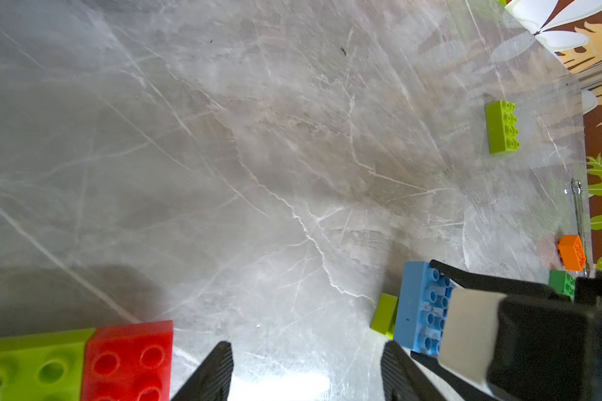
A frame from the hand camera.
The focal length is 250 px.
tool tip to the lime neighbour, in tool frame
A rough figure will do. Use a full sentence.

Reaching the lime neighbour means the fingers travel 10 cm to the left, 0 cm down and 1 cm back.

Which direction and how far sideways to align the fingertips with the red brick? A rough figure will do. Use a full sentence.

The off-center distance of the red brick from the gripper centerline is 8 cm to the left.

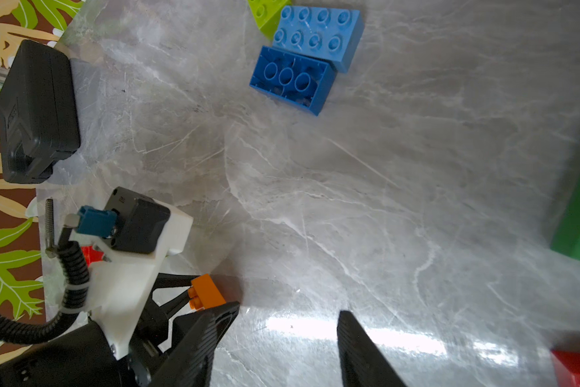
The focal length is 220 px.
tool tip to the light blue brick @ (x=319, y=31), in tool frame
A rough figure will do. Use a full sentence.

Reaching the light blue brick @ (x=319, y=31) means the fingers travel 4 cm to the right, 12 cm up and 14 cm forward.

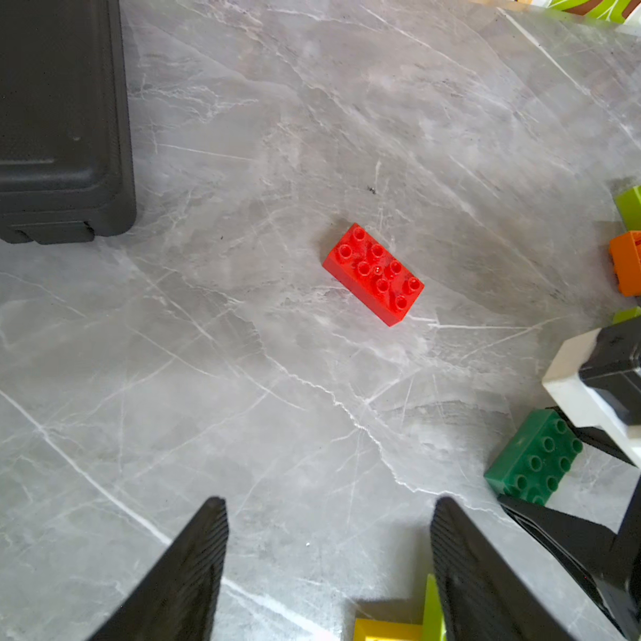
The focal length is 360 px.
tool tip to the loose red brick, in tool frame
A rough figure will do. Use a full sentence.

Reaching the loose red brick means the fingers travel 3 cm to the right, 0 cm up and 16 cm forward.

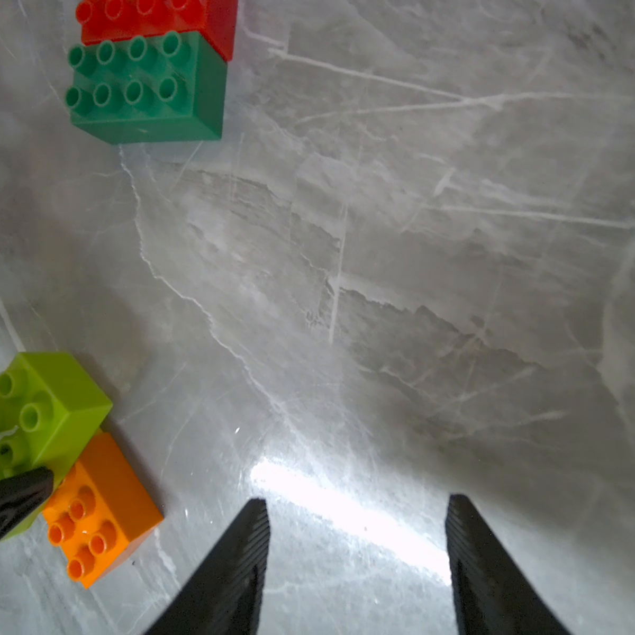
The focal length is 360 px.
tool tip to the dark green brick @ (x=145, y=88), in tool frame
A rough figure will do. Use a full sentence.

Reaching the dark green brick @ (x=145, y=88) means the fingers travel 8 cm to the left, 10 cm up and 10 cm forward.

